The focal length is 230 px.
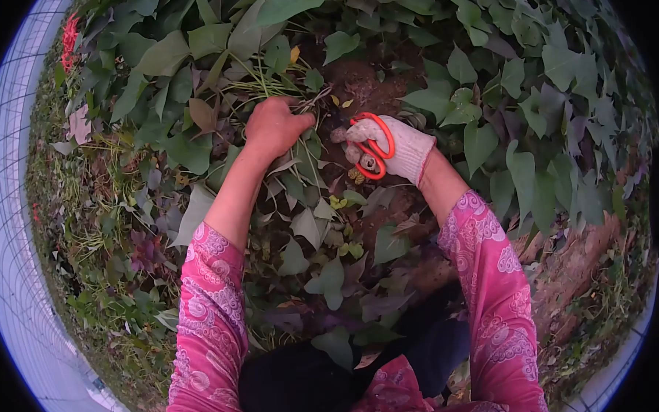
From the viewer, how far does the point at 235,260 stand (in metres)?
0.263

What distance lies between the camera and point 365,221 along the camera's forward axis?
42.0cm

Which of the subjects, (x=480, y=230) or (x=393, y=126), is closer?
(x=480, y=230)

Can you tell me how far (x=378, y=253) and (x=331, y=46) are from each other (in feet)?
0.990

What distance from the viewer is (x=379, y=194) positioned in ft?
1.200

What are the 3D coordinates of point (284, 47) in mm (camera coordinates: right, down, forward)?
(-52, -188, 217)

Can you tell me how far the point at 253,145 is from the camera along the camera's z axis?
0.259 meters

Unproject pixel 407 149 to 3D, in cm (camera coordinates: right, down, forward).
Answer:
(9.8, -7.0, 26.4)

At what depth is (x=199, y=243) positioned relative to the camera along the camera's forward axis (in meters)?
0.237

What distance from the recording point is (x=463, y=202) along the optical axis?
0.234 metres

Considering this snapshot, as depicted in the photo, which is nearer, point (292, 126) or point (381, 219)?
point (292, 126)

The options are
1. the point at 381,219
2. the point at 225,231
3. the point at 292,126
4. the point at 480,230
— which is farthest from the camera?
the point at 381,219

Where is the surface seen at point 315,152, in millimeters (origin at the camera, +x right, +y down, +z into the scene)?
(-19, -77, 321)

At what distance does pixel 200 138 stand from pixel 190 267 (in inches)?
7.20

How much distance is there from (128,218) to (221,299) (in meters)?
0.575

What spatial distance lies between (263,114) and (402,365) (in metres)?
0.474

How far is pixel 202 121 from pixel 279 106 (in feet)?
0.343

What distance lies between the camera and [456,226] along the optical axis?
23.9cm

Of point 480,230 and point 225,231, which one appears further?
point 225,231

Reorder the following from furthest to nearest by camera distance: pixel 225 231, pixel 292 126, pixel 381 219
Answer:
pixel 381 219, pixel 292 126, pixel 225 231

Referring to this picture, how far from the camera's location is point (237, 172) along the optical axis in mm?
254

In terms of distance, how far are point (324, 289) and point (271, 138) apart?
0.191 metres

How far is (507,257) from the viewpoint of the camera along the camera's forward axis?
19.2cm
